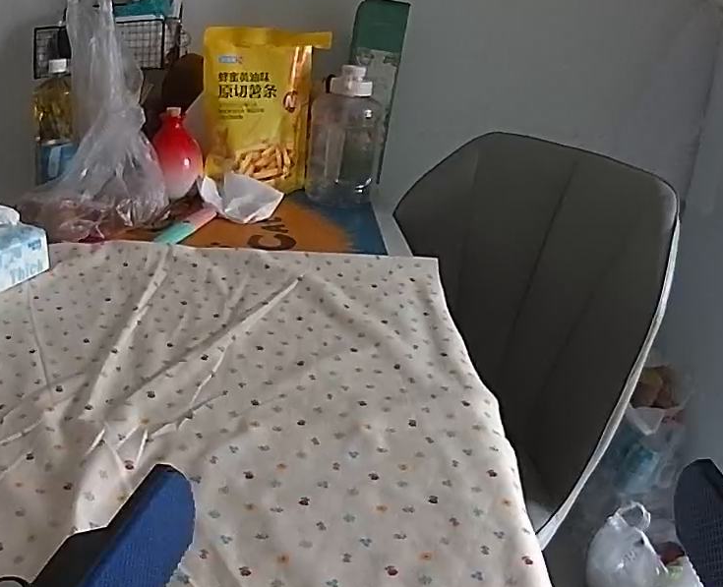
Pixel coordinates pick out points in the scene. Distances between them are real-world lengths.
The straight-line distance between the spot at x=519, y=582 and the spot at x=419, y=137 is 99.3 centimeters.
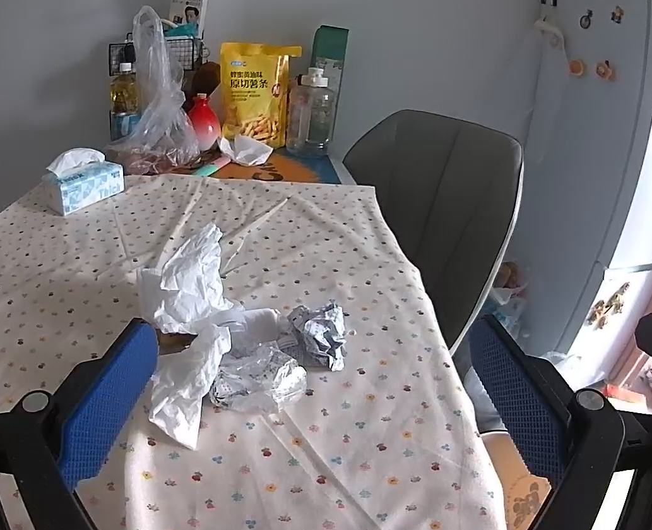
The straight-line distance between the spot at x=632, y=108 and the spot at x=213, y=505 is 120.0 centimeters.
